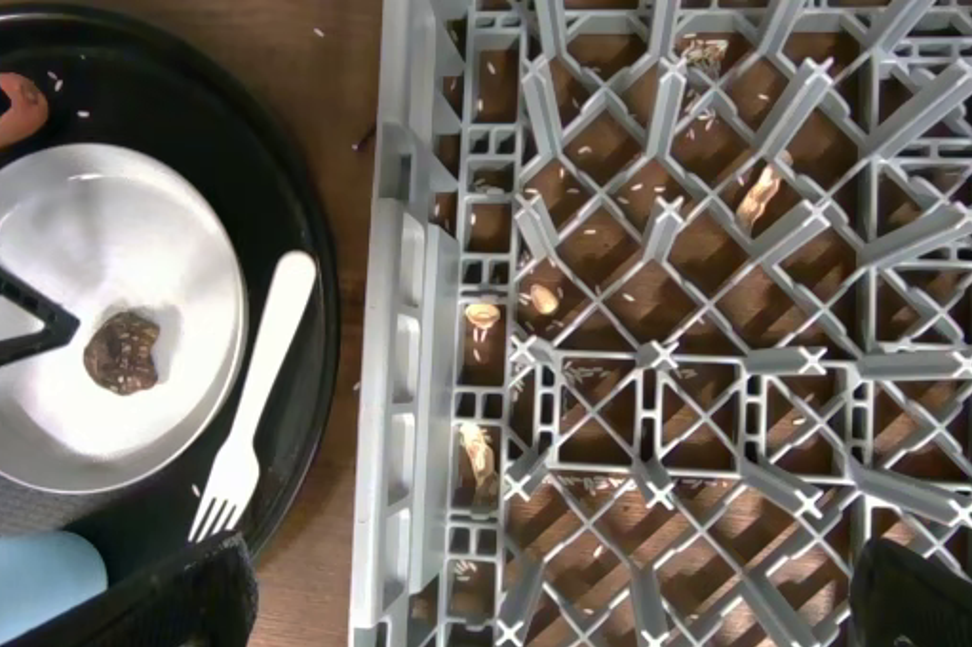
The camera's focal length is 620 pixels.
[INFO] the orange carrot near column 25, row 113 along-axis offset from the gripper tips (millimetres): 281
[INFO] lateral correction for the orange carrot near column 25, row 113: left
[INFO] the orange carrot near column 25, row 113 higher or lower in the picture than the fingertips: higher
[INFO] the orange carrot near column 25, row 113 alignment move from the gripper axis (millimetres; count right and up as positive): -285, 46
